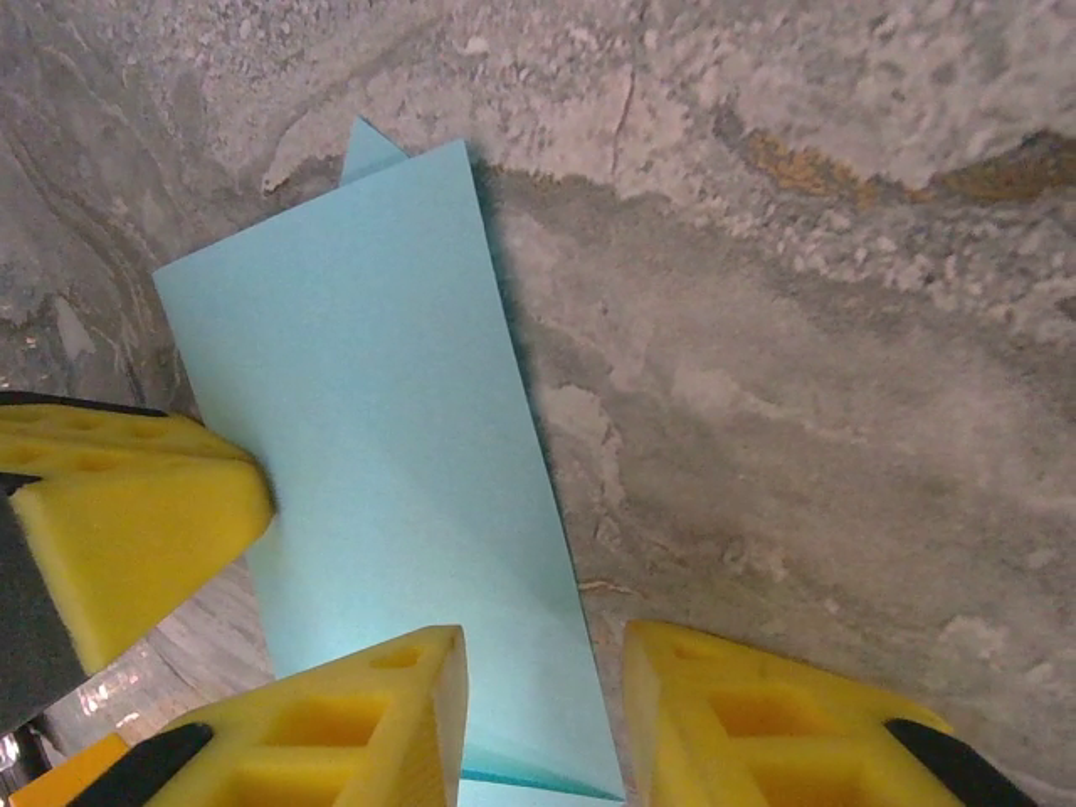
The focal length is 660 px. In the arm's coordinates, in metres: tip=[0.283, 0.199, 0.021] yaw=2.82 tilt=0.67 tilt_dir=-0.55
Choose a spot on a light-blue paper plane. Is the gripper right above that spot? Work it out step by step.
Light-blue paper plane: pixel (342, 328)
Going straight down, the gripper lands at: (575, 628)
Error right in the picture ≈ -0.043 m
Error up in the picture ≈ 0.041 m
Picture right, in the arm's axes = (cos(yaw), sin(yaw)) = (cos(2.82), sin(2.82)) = (-0.949, 0.316)
Picture up, in the arm's axes = (-sin(yaw), cos(yaw)) = (-0.316, -0.949)
Move = error right × picture right + error up × picture up = -0.043 × (-0.949, 0.316) + 0.041 × (-0.316, -0.949) = (0.028, -0.052) m
Target = tip + move = (0.283, 0.199) + (0.028, -0.052) = (0.311, 0.147) m
Length of the move = √(0.028² + (-0.052)²) = 0.059 m
Lined up (within 0.02 m)? 0.059 ≥ 0.02, so no
